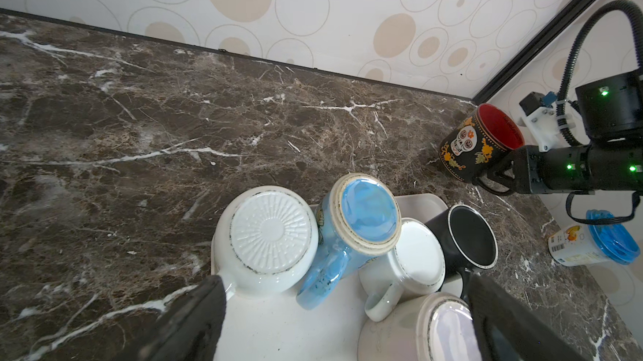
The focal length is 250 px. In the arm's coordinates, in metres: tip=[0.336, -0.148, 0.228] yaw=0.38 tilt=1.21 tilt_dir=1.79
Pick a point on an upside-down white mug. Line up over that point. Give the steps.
Upside-down white mug: pixel (270, 231)
Spot straight below the gripper: (260, 345)
Gap right in the picture ≈ -0.020 m, after correcting for the viewing angle (in raw pixels, the point is right of the landing spot)
Gap up in the picture ≈ 0.072 m
Picture right, in the arm's axes = (cos(yaw), sin(yaw)) = (cos(0.38), sin(0.38)) = (0.929, 0.371)
Picture up, in the arm's axes = (-sin(yaw), cos(yaw)) = (-0.371, 0.929)
Move = gap right * picture right + gap up * picture up = -0.020 * (0.929, 0.371) + 0.072 * (-0.371, 0.929) = (-0.045, 0.059) m
Goal = tip + move = (0.336, -0.148) + (-0.045, 0.059) = (0.291, -0.089) m
Length of the move = sqrt((-0.045)^2 + 0.059^2) = 0.074 m
Already lined up (within 0.02 m)? 0.074 >= 0.02, so no
